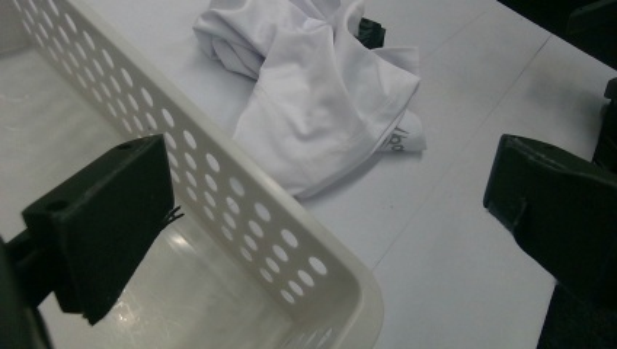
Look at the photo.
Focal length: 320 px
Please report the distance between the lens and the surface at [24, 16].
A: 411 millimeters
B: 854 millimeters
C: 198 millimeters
C
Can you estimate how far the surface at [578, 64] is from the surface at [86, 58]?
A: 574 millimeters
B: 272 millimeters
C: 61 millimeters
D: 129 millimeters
A
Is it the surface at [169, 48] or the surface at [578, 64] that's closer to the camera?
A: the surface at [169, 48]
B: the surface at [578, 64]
A
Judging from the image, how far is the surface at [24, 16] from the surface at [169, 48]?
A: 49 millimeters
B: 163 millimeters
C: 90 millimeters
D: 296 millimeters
C
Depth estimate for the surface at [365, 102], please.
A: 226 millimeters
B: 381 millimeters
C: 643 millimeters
A
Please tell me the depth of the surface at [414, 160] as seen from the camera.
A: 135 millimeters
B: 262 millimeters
B
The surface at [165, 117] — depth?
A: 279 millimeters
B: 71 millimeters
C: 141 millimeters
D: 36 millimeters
C
